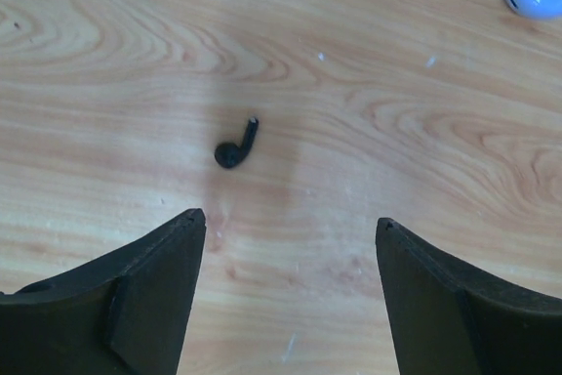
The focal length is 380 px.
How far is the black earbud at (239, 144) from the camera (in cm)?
21.3
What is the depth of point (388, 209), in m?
0.238
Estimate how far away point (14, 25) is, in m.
0.196
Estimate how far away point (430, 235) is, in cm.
24.4
